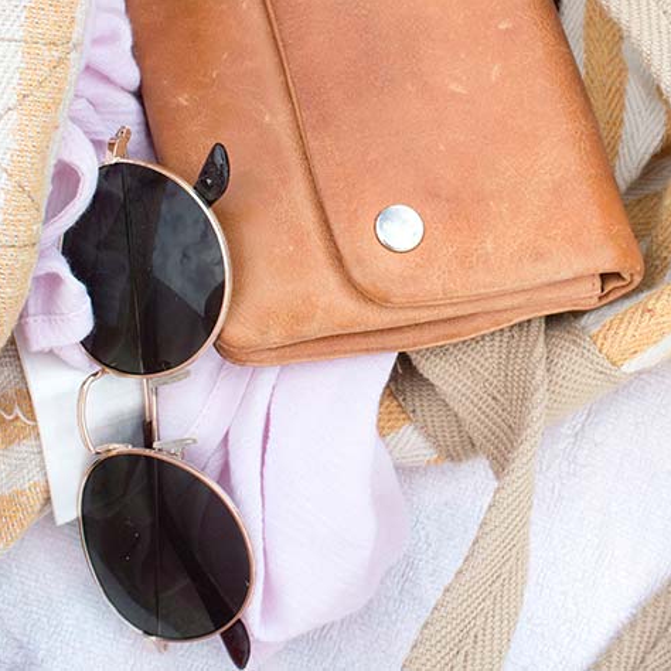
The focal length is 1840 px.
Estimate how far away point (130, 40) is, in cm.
51.9
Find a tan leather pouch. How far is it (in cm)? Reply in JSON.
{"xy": [374, 101], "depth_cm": 49.4}
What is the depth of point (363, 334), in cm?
49.9
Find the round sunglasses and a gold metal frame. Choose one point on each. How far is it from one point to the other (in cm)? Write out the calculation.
Round sunglasses: pixel (152, 340), depth ≈ 49.0 cm
Gold metal frame: pixel (149, 404), depth ≈ 50.1 cm
Difference in the image plane ≈ 1.8 cm
Depth difference = 50.1 - 49.0 = 1.1 cm
Straight-line distance = sqrt(difference in the image plane^2 + depth difference^2) = sqrt(1.8^2 + 1.1^2) = 2.1 cm
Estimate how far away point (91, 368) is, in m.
0.497
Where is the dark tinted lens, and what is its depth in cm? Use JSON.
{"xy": [145, 271], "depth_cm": 49.1}
